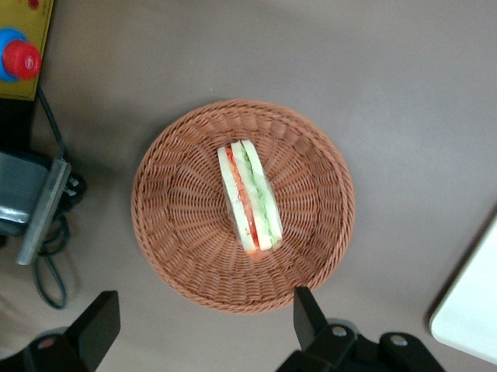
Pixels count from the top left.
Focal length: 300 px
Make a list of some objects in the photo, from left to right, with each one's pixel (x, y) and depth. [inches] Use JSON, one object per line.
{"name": "red emergency stop button", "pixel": [21, 60], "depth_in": 13.2}
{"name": "brown wicker basket", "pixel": [182, 225], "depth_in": 17.6}
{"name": "wrapped sandwich", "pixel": [251, 201], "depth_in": 13.6}

